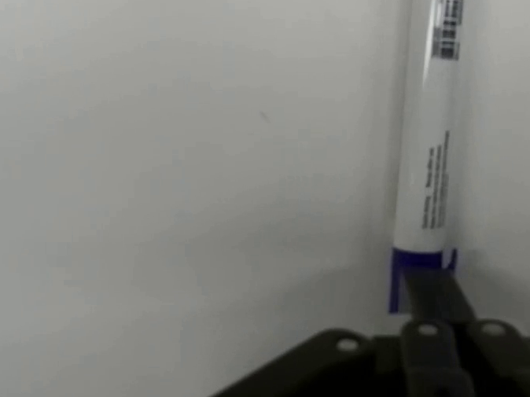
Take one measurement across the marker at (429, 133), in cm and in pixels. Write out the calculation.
Physical size ≈ 2.0 cm
Opposite edges: (402, 131), (463, 136)
Size in the image = √((463 - 402)² + (136 - 131)²) = 61 px
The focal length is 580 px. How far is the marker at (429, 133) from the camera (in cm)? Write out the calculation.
Distance from the camera = focal length × physical size / size in the image = 580 × 2.0 / 61 = 19.0 cm
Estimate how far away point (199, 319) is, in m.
0.195
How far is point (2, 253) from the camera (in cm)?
19.2
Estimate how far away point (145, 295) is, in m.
0.194
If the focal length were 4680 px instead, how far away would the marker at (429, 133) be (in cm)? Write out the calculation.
Distance from the camera = focal length × physical size / size in the image = 4680 × 2.0 / 61 = 153.4 cm
